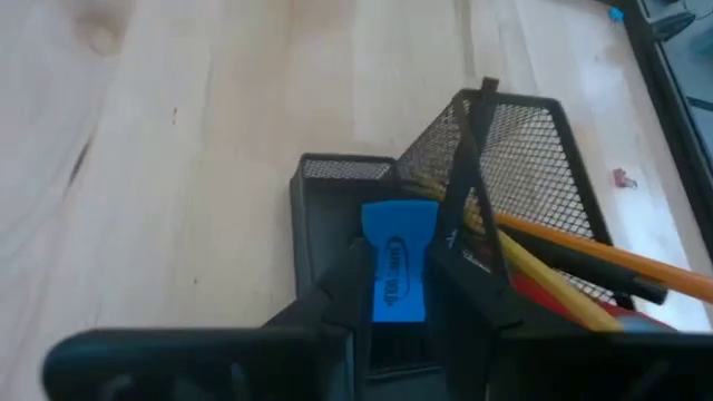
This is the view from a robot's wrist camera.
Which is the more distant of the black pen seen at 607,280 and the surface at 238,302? surface at 238,302
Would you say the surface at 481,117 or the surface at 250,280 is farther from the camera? surface at 250,280
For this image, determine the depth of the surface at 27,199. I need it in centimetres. 16
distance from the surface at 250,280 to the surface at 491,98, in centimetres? 14
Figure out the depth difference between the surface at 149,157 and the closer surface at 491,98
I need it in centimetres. 5
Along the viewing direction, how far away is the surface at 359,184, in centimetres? 21
